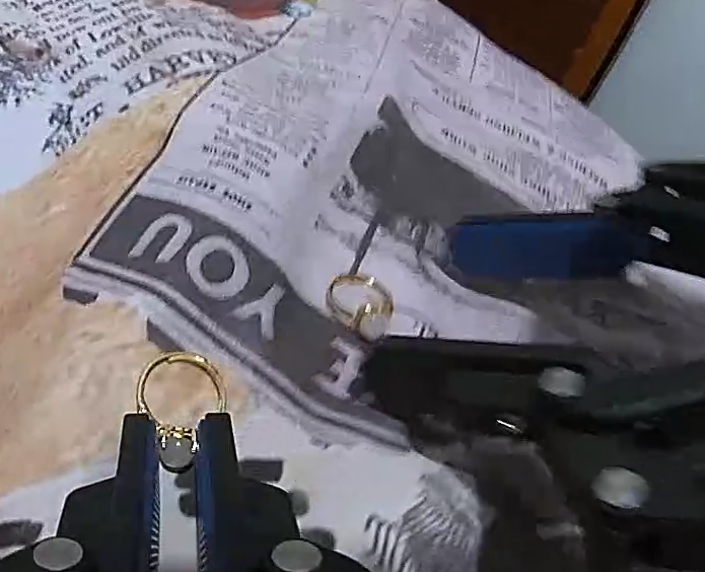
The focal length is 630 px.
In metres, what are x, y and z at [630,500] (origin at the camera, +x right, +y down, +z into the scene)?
(0.043, 0.031, 0.083)

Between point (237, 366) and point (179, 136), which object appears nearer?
point (237, 366)

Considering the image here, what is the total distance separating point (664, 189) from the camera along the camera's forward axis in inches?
6.72

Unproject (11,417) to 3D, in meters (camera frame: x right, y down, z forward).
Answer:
(-0.074, 0.030, 0.121)

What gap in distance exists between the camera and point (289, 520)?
9.3cm

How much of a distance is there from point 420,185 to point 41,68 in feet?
0.485

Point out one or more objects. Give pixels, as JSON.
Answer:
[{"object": "gold ring", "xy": [178, 383]}]

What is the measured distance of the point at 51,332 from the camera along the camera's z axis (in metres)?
0.133

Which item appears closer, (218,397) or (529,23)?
(218,397)

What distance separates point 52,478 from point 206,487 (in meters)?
0.035

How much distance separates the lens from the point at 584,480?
93 mm

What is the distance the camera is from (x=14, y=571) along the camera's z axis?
0.067 metres

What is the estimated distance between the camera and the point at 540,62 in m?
1.858

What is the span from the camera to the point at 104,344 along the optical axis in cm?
12.7

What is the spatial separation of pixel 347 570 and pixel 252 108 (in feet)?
0.489

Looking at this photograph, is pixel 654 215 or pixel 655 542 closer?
pixel 655 542

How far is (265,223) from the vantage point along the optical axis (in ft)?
0.531
